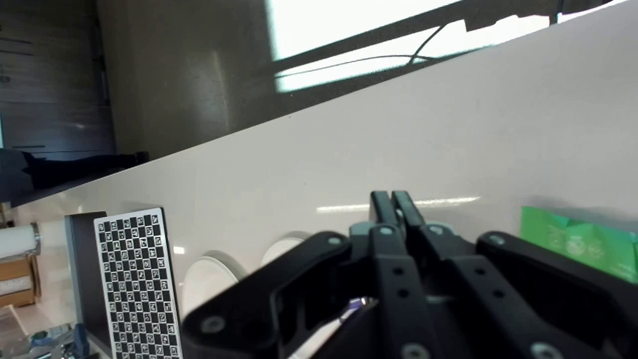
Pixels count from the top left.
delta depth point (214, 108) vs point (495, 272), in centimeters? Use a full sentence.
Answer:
Subtracting the depth of point (495, 272) from that of point (214, 108) gives 193.6 cm.
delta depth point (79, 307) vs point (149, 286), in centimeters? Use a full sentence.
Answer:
Subtracting the depth of point (149, 286) from that of point (79, 307) gives 52.5 cm.
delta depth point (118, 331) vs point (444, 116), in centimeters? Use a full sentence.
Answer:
Subtracting the depth of point (444, 116) from that of point (118, 331) gives 45.0 cm.
